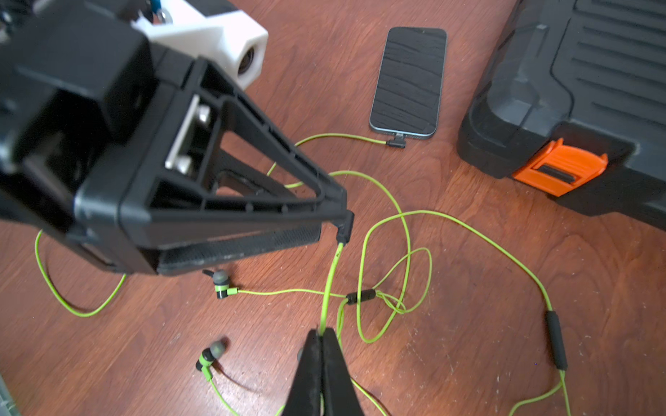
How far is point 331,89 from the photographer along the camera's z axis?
0.29 meters

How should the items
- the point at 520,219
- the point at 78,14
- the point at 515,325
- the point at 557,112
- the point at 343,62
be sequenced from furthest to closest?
the point at 343,62 > the point at 520,219 > the point at 515,325 > the point at 557,112 > the point at 78,14

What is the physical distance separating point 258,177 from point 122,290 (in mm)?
206

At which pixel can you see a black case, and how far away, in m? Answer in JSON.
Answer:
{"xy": [587, 68], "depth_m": 0.182}

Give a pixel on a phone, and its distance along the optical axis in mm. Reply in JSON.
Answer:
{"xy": [408, 79], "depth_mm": 277}

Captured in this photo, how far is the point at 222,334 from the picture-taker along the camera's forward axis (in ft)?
0.68

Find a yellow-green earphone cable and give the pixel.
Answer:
(329, 286)

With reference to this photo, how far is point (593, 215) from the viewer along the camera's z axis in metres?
0.21

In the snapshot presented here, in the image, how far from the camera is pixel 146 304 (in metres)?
0.22

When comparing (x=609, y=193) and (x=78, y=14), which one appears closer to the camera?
(x=78, y=14)

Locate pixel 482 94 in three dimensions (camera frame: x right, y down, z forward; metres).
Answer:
(0.119, -0.084, 0.198)

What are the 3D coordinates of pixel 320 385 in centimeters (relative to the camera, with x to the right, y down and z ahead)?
(-0.4, 4.7, 6.9)

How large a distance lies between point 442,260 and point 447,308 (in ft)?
0.12

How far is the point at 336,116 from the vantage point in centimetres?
27.7

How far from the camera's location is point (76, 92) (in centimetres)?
5.9

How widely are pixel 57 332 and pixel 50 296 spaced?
3.6cm

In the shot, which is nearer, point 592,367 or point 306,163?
point 306,163

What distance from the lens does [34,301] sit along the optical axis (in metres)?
0.23

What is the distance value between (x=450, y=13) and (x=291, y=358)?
41.9 cm

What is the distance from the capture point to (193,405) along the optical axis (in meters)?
0.19
